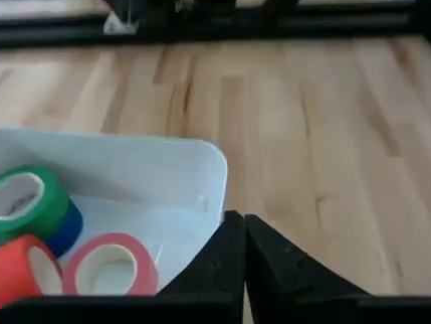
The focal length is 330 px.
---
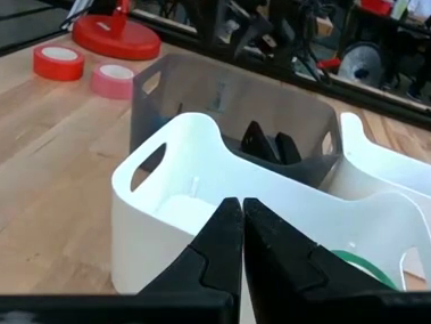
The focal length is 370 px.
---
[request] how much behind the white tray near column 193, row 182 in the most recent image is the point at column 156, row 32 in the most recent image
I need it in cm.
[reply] 39.4 cm
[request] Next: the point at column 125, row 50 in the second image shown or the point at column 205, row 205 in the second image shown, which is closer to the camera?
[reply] the point at column 205, row 205 in the second image shown
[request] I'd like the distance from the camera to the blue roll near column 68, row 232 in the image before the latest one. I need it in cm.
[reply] 25.1 cm
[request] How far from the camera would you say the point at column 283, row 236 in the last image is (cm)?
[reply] 7.9 cm
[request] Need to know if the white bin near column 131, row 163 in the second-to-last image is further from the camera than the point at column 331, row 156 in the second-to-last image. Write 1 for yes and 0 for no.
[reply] 0
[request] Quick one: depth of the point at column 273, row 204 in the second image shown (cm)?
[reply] 31.9 cm
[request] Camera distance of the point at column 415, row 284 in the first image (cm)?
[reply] 23.9 cm
